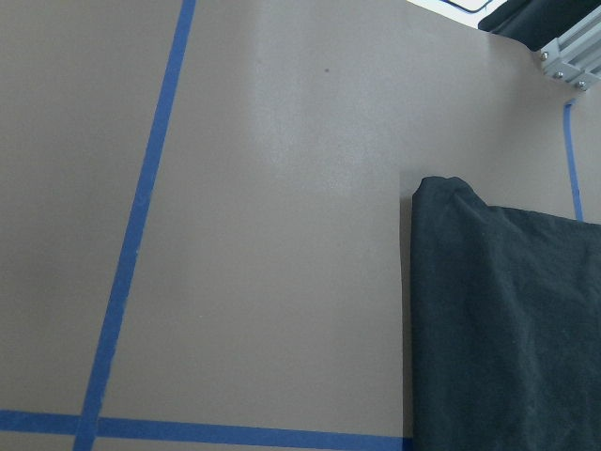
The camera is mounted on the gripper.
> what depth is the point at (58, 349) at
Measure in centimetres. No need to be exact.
The point at (58, 349) sits about 24 centimetres away.
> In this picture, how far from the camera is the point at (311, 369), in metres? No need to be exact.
It's about 0.29 metres away.
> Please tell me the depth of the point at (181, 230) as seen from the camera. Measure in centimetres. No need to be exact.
29 centimetres, roughly.
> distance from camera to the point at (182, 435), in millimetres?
It's about 250 millimetres away.
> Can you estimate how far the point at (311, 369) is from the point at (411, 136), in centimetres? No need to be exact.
Somewhere around 22 centimetres.
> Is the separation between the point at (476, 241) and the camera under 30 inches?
Yes
